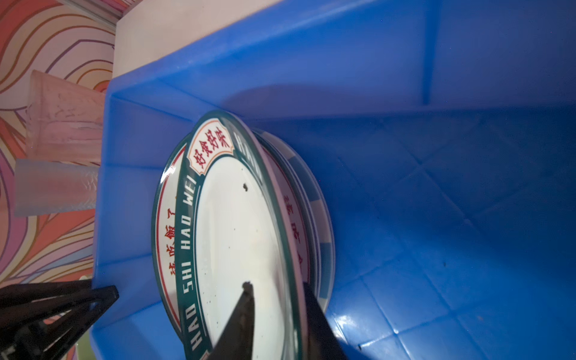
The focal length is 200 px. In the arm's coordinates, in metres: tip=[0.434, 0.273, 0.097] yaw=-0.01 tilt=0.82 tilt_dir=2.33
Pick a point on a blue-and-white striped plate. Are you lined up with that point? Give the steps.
Blue-and-white striped plate: at (324, 243)
Going straight down, the gripper lands at: (303, 275)
Offset right in the image ≈ 0.006 m
Offset up in the image ≈ 0.014 m
Image right, in the arm's axes = (cos(yaw), sin(yaw)) = (cos(-0.01), sin(-0.01)) = (1.000, -0.010)
Image up, in the arm's axes = (-sin(yaw), cos(yaw)) = (0.010, 1.000)
Move = offset right · image right + offset up · image up = 0.006 · (1.000, -0.010) + 0.014 · (0.010, 1.000) = (0.006, 0.014) m
New position = tip + move = (0.434, 0.273) + (0.006, 0.014) = (0.440, 0.287) m
Length of the move = √(0.006² + 0.014²) = 0.015 m
Lined up (within 0.02 m)? 0.015 < 0.02, so yes
